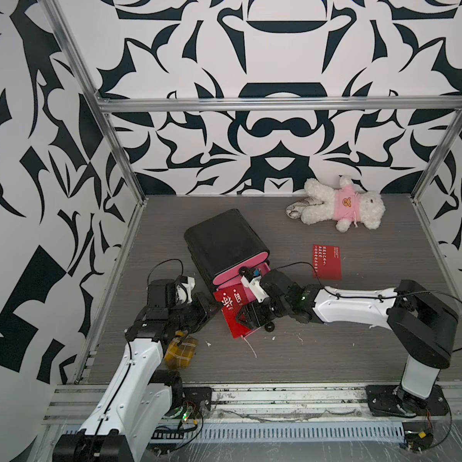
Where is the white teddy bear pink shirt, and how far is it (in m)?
(349, 205), 1.093 m
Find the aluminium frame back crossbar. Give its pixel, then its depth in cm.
(103, 102), 93.0 cm
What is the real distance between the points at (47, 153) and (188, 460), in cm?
83.0
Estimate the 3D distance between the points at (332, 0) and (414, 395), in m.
0.969
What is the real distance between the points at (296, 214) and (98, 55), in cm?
80.4
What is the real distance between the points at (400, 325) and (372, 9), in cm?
78.4
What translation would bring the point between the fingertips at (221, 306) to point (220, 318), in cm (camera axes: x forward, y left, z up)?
-1.5, 0.0, -3.1
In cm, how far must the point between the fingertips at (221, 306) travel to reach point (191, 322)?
12.2
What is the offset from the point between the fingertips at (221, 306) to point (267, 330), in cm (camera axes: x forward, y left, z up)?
1.7, -13.0, -7.6
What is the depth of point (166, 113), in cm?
98.4
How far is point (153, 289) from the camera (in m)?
0.650
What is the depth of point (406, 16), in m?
0.768
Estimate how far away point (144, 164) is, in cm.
113.7
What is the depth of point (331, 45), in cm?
82.9
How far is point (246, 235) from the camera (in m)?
0.892
